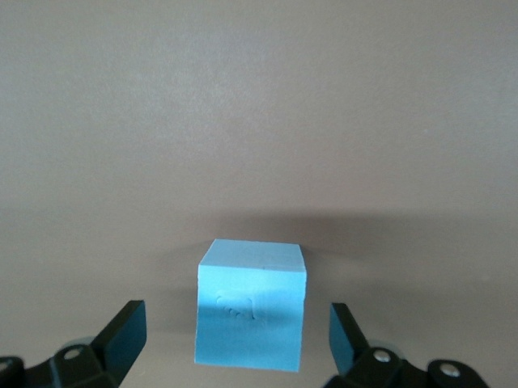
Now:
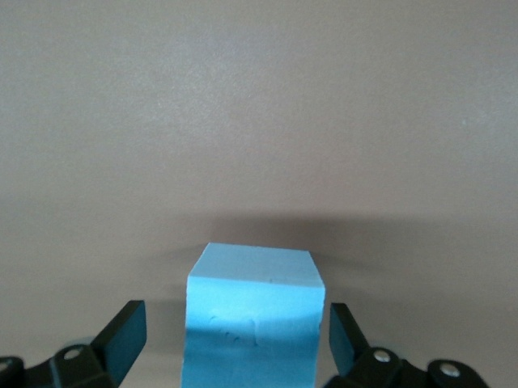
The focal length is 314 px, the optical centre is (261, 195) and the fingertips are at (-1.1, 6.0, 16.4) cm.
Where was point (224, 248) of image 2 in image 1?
[228, 243]
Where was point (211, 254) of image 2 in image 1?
[217, 248]
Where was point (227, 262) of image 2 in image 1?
[229, 254]
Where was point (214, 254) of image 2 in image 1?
[219, 248]
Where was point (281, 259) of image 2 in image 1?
[273, 251]
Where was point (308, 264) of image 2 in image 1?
[296, 255]
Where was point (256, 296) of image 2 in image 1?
[252, 279]
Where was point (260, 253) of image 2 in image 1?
[257, 246]
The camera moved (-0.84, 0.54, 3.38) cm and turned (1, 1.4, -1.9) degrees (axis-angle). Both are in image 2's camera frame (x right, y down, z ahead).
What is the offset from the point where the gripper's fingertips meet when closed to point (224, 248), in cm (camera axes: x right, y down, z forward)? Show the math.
Match in image 1: (228, 243)
Lens distortion: small
Corrected for the turn = (228, 243) rotated by (-1, -1.4, 1.9) degrees = (218, 248)
Disparity in x = 218 - 224 = -6 px, too small to triangulate
Depth by eye ≈ 17.7 cm
Right of the camera = (x - centre x) · depth / focal length = (224 - 261) · 17.7 / 314 = -2.1 cm
Down from the camera = (y - centre y) · depth / focal length = (248 - 195) · 17.7 / 314 = 3.0 cm
Offset = (right, down, depth) - fingertips = (-2.1, 3.0, 17.7) - (-1.1, 6.0, 16.4) = (-1.0, -3.0, 1.3) cm
Between the fingers? no
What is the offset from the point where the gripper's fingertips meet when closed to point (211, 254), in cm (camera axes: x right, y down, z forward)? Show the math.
Match in image 1: (217, 248)
Lens distortion: small
Corrected for the turn = (217, 248) rotated by (-1, -1.4, 1.9) degrees = (207, 252)
Disparity in x = 207 - 211 = -4 px, too small to triangulate
Depth by eye ≈ 16.3 cm
Right of the camera = (x - centre x) · depth / focal length = (211 - 261) · 16.3 / 314 = -2.6 cm
Down from the camera = (y - centre y) · depth / focal length = (254 - 195) · 16.3 / 314 = 3.1 cm
Offset = (right, down, depth) - fingertips = (-2.6, 3.1, 16.3) - (-1.1, 6.0, 16.4) = (-1.5, -2.9, -0.1) cm
Between the fingers? no
